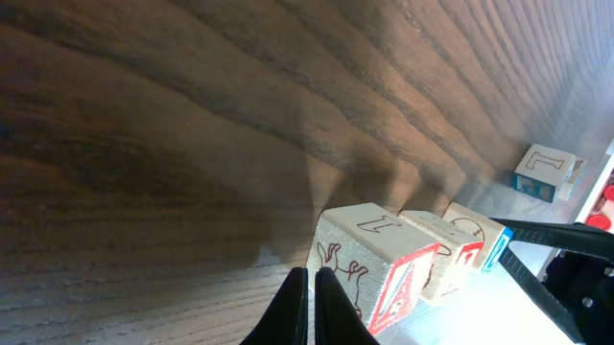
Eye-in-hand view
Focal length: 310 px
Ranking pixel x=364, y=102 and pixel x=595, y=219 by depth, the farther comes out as pixel x=595, y=219.
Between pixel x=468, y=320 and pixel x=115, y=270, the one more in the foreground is pixel x=115, y=270.
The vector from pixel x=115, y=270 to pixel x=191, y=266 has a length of 0.7 in.
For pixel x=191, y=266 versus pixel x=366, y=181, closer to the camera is pixel x=191, y=266.
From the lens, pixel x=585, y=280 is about 7.3 in away.
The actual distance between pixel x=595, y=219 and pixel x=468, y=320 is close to 34.9 in.
